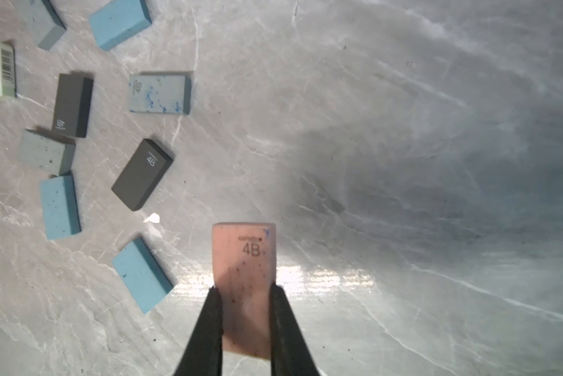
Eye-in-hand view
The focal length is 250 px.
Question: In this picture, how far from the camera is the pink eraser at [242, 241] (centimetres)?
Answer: ~9 cm.

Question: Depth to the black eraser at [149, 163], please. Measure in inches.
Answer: ~7 in.

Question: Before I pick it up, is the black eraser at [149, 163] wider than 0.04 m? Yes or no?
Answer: No.

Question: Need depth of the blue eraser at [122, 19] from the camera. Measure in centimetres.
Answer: ~18 cm.

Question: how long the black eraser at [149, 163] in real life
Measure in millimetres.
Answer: ~47 mm.

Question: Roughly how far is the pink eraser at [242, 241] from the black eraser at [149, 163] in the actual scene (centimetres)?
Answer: ~11 cm.

